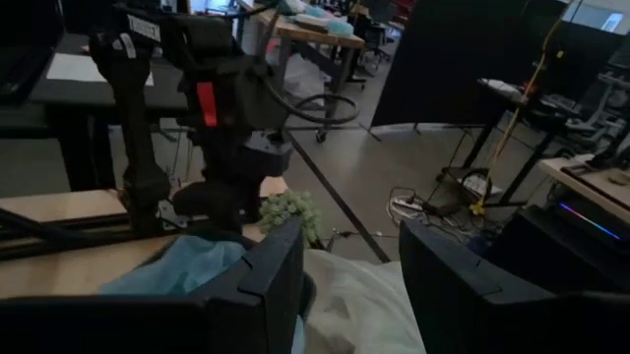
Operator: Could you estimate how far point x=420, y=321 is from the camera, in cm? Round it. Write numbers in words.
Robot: Eight centimetres.
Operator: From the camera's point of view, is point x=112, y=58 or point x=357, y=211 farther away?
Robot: Point x=357, y=211.
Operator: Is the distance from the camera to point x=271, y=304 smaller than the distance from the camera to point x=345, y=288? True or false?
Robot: True.
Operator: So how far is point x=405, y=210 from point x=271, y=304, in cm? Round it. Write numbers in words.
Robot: Two hundred fifty-three centimetres.
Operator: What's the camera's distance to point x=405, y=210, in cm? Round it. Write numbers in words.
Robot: Two hundred forty-nine centimetres.
